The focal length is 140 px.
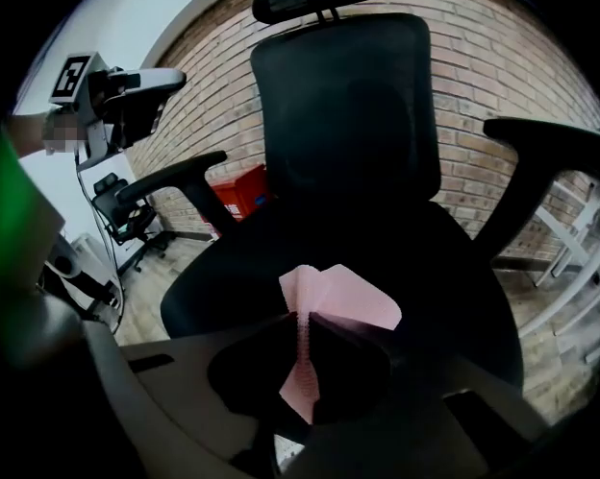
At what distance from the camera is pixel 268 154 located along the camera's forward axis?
38.1 centimetres

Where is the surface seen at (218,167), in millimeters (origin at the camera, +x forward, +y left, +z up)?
(731, 470, 416)

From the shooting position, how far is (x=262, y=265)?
230mm

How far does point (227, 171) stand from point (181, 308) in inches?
30.26

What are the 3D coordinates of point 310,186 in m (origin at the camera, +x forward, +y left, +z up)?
(0.403, -0.029, 0.152)

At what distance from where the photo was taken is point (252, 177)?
562mm

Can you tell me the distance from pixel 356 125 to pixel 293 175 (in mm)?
212

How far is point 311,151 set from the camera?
348 mm

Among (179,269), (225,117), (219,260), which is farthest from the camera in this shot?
(179,269)

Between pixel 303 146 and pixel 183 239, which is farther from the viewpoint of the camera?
pixel 183 239

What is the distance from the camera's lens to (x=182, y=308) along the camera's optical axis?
7.03 inches

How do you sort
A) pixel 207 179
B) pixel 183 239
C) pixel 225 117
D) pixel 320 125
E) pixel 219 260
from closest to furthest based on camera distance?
pixel 219 260
pixel 320 125
pixel 225 117
pixel 207 179
pixel 183 239

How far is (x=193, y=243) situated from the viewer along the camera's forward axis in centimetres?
138.0

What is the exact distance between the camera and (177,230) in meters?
1.589

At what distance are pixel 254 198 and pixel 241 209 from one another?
7.3 centimetres

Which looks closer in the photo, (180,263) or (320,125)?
(320,125)

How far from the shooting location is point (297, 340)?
0.324ft

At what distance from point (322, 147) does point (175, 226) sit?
2.032 meters

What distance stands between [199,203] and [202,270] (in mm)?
147

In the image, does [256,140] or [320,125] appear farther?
[256,140]

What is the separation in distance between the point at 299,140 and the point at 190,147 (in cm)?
83.0

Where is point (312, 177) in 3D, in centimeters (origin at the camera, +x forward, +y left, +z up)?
(38.5, -3.3, 17.4)

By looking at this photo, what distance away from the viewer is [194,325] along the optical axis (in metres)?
0.158
